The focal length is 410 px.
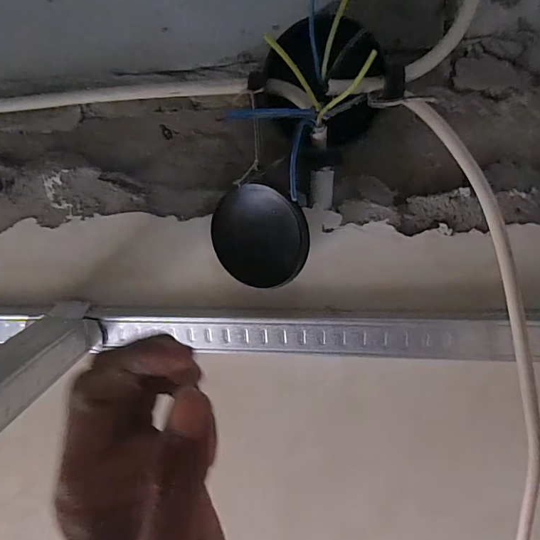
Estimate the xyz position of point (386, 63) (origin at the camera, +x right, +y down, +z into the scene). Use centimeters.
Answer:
(7.6, -13.5, 26.7)

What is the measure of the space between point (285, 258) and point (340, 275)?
0.05 m

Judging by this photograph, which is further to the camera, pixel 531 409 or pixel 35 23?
pixel 35 23

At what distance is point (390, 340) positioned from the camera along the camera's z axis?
1.062 ft

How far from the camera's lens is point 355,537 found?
42.7 centimetres

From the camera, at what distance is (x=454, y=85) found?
29.5 centimetres

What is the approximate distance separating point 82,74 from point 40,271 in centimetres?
17.3

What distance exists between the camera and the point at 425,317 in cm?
31.9

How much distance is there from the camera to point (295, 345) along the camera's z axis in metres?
0.34

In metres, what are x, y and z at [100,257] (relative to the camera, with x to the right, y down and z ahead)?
(-0.147, -0.011, 0.354)

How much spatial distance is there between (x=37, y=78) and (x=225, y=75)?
6.38 inches

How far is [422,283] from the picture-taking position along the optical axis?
318mm

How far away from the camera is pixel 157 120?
33.0cm

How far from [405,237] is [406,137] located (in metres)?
0.08

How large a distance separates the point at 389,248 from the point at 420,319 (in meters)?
0.06

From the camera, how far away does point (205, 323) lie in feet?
1.13

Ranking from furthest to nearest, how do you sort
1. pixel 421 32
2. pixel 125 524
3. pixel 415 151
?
1. pixel 415 151
2. pixel 421 32
3. pixel 125 524

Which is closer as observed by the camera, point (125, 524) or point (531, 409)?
point (125, 524)

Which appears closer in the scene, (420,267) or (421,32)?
(421,32)

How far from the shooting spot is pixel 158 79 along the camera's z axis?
1.073 feet

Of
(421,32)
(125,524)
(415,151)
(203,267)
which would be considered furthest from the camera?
(203,267)

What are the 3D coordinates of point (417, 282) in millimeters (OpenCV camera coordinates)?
(114, 9, 319)

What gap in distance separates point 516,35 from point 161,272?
0.32 metres
